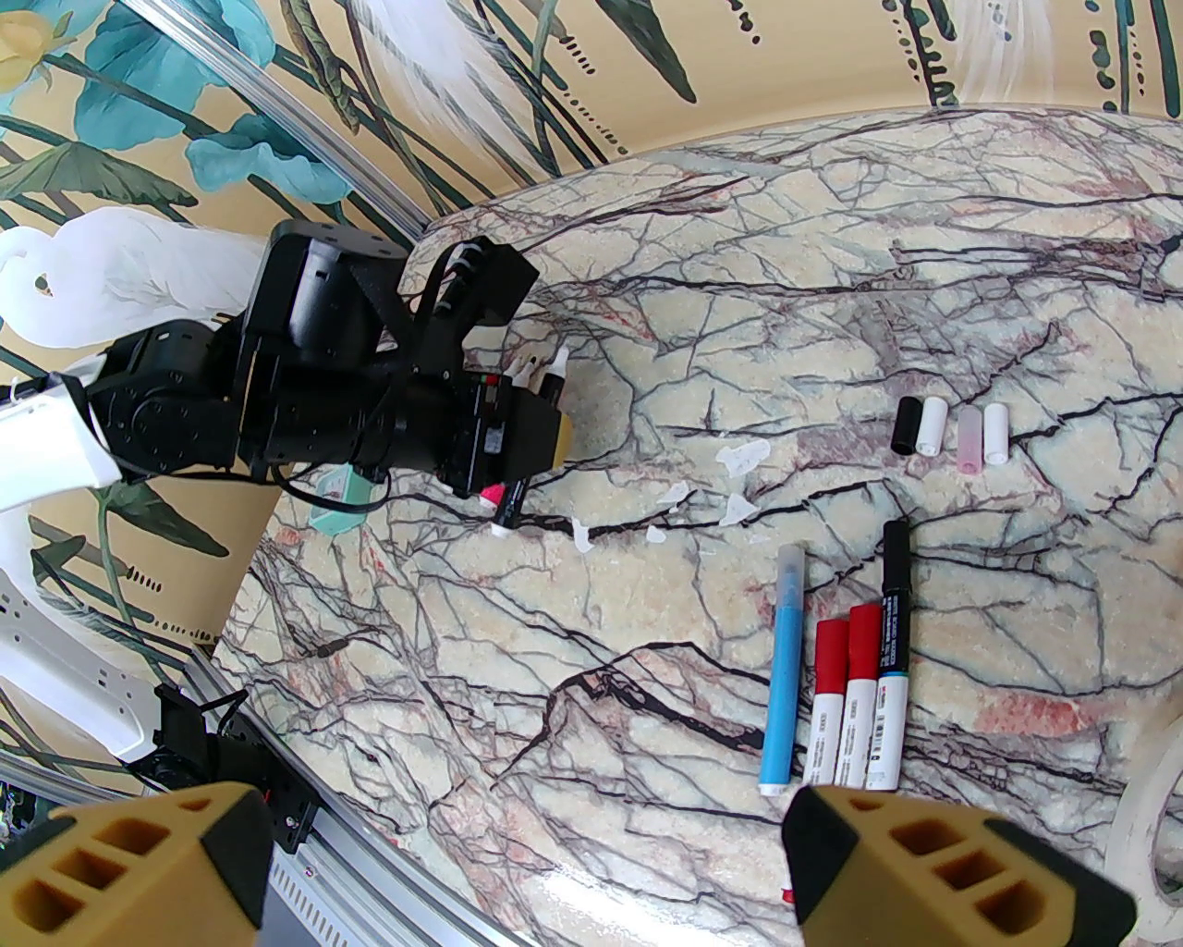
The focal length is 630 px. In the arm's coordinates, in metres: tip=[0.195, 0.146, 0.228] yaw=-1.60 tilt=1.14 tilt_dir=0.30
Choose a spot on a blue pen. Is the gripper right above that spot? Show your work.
Blue pen: pixel (790, 560)
Going straight down, the gripper lands at: (818, 785)
Error right in the picture ≈ 0.000 m
Error up in the picture ≈ 0.124 m
Picture right, in the arm's axes = (cos(yaw), sin(yaw)) = (cos(-1.60), sin(-1.60)) = (-0.029, -1.000)
Picture up, in the arm's axes = (-sin(yaw), cos(yaw)) = (1.000, -0.029)
Move = error right × picture right + error up × picture up = 0.000 × (-0.029, -1.000) + 0.124 × (1.000, -0.029) = (0.124, -0.004) m
New position = tip + move = (0.195, 0.146) + (0.124, -0.004) = (0.319, 0.142) m
Distance to move = √(0.124² + (-0.004)²) = 0.124 m
Lined up (within 0.02 m)? 0.124 ≥ 0.02, so no
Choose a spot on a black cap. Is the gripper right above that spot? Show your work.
Black cap: pixel (909, 409)
Going straight down, the gripper lands at: (818, 785)
Error right in the picture ≈ 0.094 m
Error up in the picture ≈ 0.184 m
Picture right, in the arm's axes = (cos(yaw), sin(yaw)) = (cos(-1.60), sin(-1.60)) = (-0.029, -1.000)
Picture up, in the arm's axes = (-sin(yaw), cos(yaw)) = (1.000, -0.029)
Move = error right × picture right + error up × picture up = 0.094 × (-0.029, -1.000) + 0.184 × (1.000, -0.029) = (0.181, -0.099) m
New position = tip + move = (0.195, 0.146) + (0.181, -0.099) = (0.376, 0.047) m
Distance to move = √(0.181² + (-0.099)²) = 0.206 m
Lined up (within 0.02 m)? 0.206 ≥ 0.02, so no
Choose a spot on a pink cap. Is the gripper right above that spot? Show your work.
Pink cap: pixel (967, 419)
Going straight down, the gripper lands at: (818, 785)
Error right in the picture ≈ 0.124 m
Error up in the picture ≈ 0.165 m
Picture right, in the arm's axes = (cos(yaw), sin(yaw)) = (cos(-1.60), sin(-1.60)) = (-0.029, -1.000)
Picture up, in the arm's axes = (-sin(yaw), cos(yaw)) = (1.000, -0.029)
Move = error right × picture right + error up × picture up = 0.124 × (-0.029, -1.000) + 0.165 × (1.000, -0.029) = (0.161, -0.129) m
New position = tip + move = (0.195, 0.146) + (0.161, -0.129) = (0.356, 0.017) m
Distance to move = √(0.161² + (-0.129)²) = 0.206 m
Lined up (within 0.02 m)? 0.206 ≥ 0.02, so no
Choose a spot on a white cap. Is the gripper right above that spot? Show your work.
White cap: pixel (930, 438)
Going straight down, the gripper lands at: (818, 785)
Error right in the picture ≈ 0.098 m
Error up in the picture ≈ 0.161 m
Picture right, in the arm's axes = (cos(yaw), sin(yaw)) = (cos(-1.60), sin(-1.60)) = (-0.029, -1.000)
Picture up, in the arm's axes = (-sin(yaw), cos(yaw)) = (1.000, -0.029)
Move = error right × picture right + error up × picture up = 0.098 × (-0.029, -1.000) + 0.161 × (1.000, -0.029) = (0.158, -0.103) m
New position = tip + move = (0.195, 0.146) + (0.158, -0.103) = (0.353, 0.043) m
Distance to move = √(0.158² + (-0.103)²) = 0.189 m
Lined up (within 0.02 m)? 0.189 ≥ 0.02, so no
